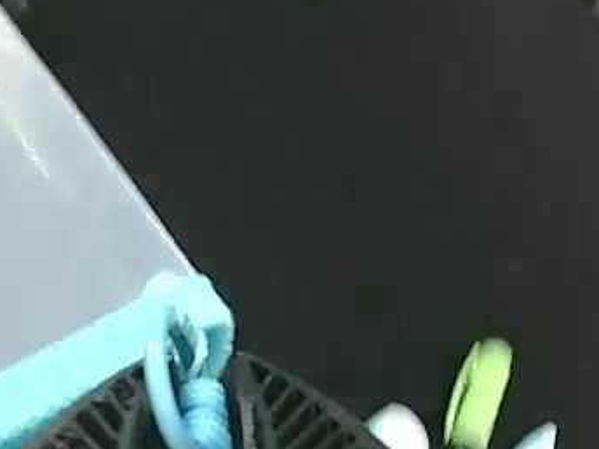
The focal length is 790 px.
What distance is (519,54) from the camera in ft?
1.252

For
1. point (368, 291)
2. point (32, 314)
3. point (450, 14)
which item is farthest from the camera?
point (450, 14)

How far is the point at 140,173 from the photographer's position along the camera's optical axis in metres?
0.270

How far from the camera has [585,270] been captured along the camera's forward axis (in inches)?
13.13

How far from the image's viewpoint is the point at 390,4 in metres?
0.362

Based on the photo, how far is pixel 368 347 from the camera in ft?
0.901

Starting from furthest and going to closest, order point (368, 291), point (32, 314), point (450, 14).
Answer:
point (450, 14) > point (368, 291) > point (32, 314)

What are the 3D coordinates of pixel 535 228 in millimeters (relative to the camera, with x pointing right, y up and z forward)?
(97, -2, 333)

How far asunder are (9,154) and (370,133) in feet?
0.459

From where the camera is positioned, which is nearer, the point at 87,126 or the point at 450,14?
the point at 87,126

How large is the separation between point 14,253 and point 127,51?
0.301 feet

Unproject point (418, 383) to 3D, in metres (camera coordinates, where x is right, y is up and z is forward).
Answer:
(0.042, -0.056, 0.276)

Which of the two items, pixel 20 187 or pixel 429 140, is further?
pixel 429 140

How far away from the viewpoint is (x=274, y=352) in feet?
0.849

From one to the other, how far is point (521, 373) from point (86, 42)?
20.0 cm

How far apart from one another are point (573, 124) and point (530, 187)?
0.166ft

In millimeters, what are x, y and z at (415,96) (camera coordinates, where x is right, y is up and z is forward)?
(49, 54, 342)

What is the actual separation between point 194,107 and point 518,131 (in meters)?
0.149

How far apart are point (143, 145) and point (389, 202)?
0.318 feet

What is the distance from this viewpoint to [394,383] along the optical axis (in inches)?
10.71

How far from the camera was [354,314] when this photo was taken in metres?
0.279

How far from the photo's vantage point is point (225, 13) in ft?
1.049
